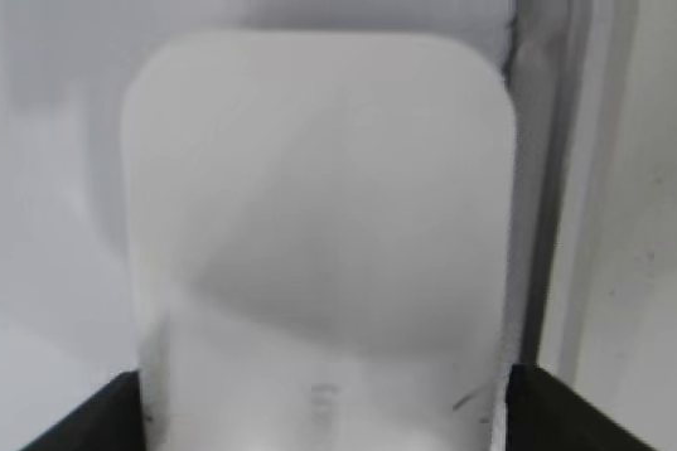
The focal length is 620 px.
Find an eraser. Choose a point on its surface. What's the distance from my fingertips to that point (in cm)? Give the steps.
Where the fingertips would meet: at (328, 409), depth ≈ 12.1 cm
Eraser: at (320, 279), depth ≈ 10.2 cm
Forward = object depth - fingertip depth = 10.2 - 12.1 = -1.9 cm
Right of the fingertips ≈ -0.1 cm
Down from the fingertips ≈ -2.5 cm
Straight-line distance = sqrt(forward^2 + right^2 + down^2) = sqrt((-1.9)^2 + (-0.1)^2 + (-2.5)^2) = 3.1 cm
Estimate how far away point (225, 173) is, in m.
0.097
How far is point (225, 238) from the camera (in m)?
0.100
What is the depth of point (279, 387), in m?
0.107
